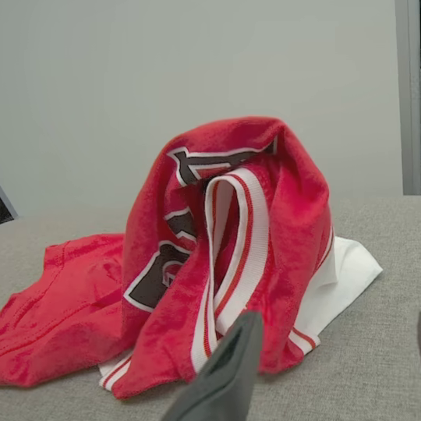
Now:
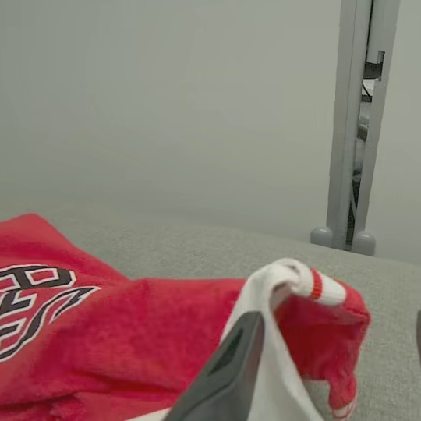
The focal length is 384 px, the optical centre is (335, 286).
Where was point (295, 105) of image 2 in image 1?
[365, 102]
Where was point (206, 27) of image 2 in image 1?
[285, 56]
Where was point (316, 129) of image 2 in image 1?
[385, 118]
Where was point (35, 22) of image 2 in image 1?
[148, 85]
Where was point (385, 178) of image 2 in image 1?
out of view
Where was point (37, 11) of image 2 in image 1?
[150, 76]
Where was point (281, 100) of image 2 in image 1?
[352, 101]
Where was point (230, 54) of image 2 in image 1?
[306, 72]
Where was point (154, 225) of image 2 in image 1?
hidden
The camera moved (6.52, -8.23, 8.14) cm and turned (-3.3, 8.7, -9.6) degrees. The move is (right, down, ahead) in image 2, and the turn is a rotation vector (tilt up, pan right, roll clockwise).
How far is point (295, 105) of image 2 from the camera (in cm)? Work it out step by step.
Match in image 1: (365, 102)
Lens distortion: small
Without the rotation = (365, 102) rotated by (3.3, -8.7, 9.6) degrees = (340, 78)
Disparity in x = 340 - 295 = 45 px
Pixels from centre = 340 - 335 = 5 px
Depth = (focal length * move right - pixels from centre * move ahead) / disparity = (384 * 6.52 - 5 * 8.14) / 45 = (2503.68 - 40.7) / 45 = 2462.98 / 45 = 54.7 cm
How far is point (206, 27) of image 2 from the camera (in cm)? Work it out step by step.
Match in image 1: (285, 56)
Lens distortion: small
Without the rotation = (285, 56) rotated by (3.3, -8.7, 9.6) degrees = (265, 8)
Disparity in x = 265 - 206 = 59 px
Pixels from centre = 265 - 335 = -70 px
Depth = (focal length * move right - pixels from centre * move ahead) / disparity = (384 * 6.52 - (-70) * 8.14) / 59 = (2503.68 - (-569.8)) / 59 = 3073.48 / 59 = 52.1 cm
